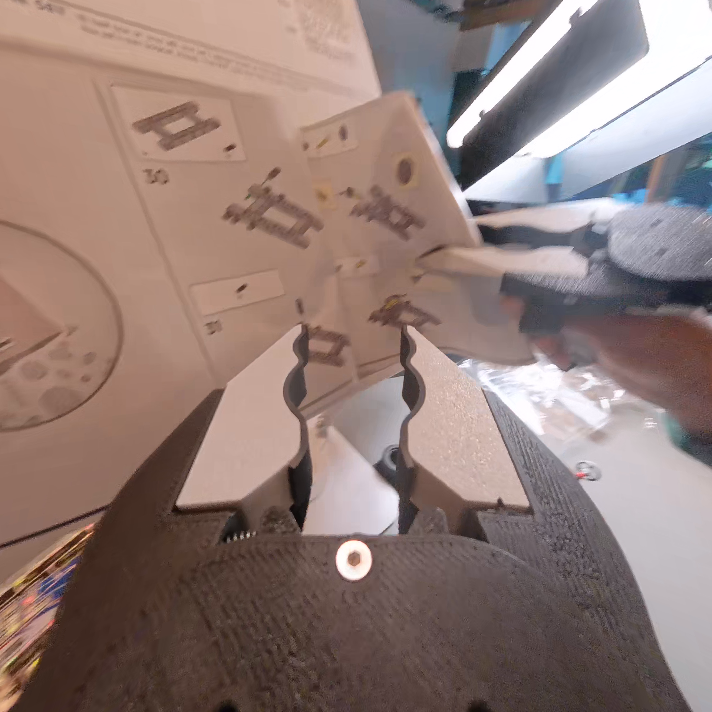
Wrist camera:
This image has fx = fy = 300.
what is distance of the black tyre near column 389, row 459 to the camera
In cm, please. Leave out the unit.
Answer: 37
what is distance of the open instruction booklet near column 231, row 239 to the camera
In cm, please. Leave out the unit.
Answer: 19
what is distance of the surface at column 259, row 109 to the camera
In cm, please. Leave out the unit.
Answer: 18
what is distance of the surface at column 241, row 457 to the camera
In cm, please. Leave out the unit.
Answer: 7
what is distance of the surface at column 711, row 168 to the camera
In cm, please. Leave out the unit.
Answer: 307
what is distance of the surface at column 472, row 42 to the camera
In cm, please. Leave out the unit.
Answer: 473
